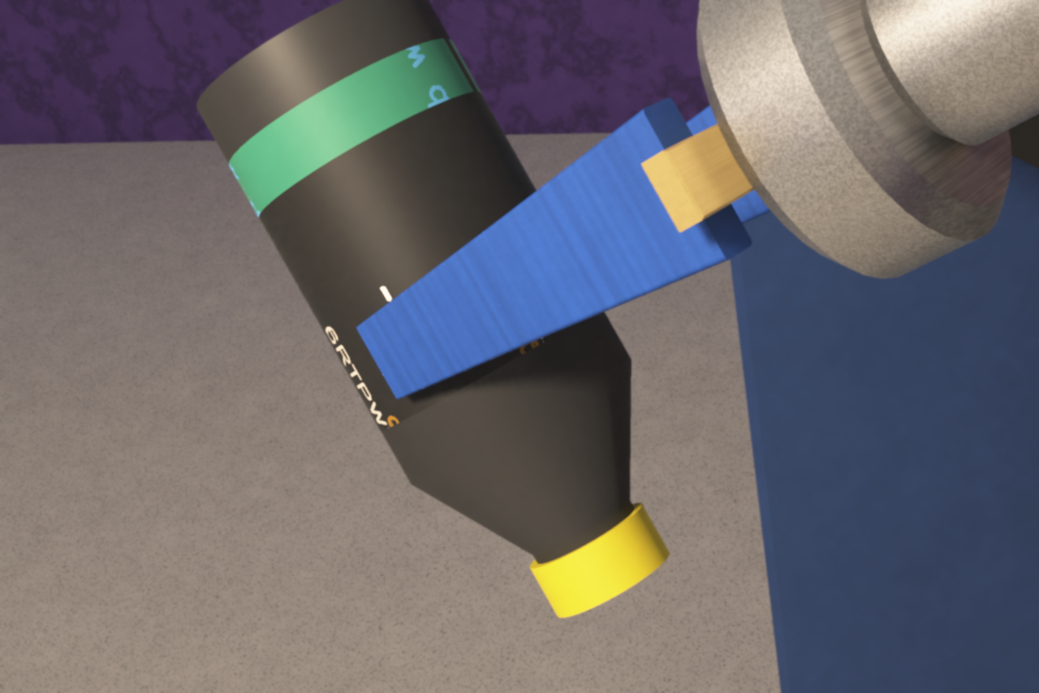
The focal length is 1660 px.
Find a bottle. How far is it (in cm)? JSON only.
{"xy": [372, 217], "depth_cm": 35.6}
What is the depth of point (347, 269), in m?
0.360
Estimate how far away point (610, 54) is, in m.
3.487
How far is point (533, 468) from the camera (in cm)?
36.2
